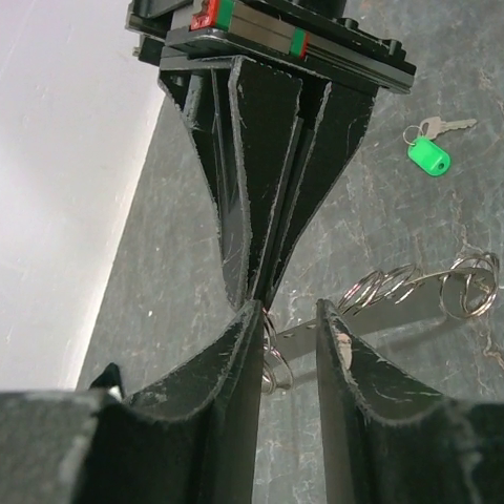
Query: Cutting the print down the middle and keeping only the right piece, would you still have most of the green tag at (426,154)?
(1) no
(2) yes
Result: 2
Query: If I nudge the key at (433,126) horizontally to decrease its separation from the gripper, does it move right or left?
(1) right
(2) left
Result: 2
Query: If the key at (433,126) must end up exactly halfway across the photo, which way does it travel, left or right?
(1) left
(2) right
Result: 1
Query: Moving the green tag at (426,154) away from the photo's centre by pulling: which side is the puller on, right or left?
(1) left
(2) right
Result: 2
